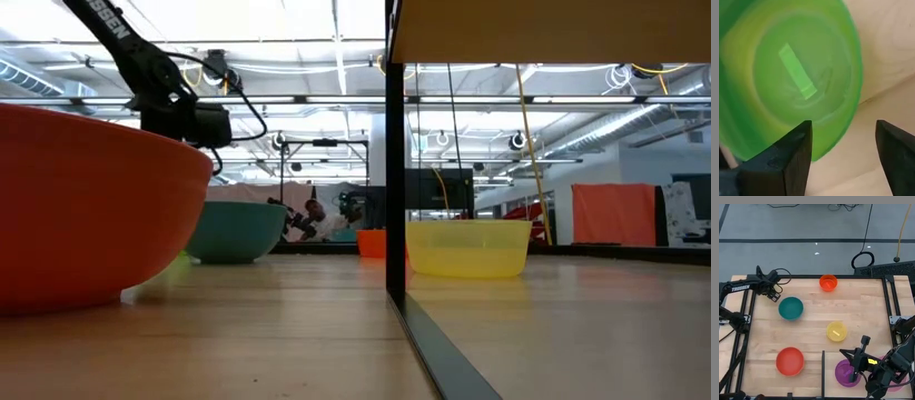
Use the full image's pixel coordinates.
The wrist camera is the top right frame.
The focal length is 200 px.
Question: Is the gripper's aim off the green bowl seen at (778, 71) by no more than 3.1cm?
Answer: Nope.

Question: The green bowl seen at (778, 71) — how far ahead of the fingertips along the approach axis in centimetres?
Answer: 5.7cm.

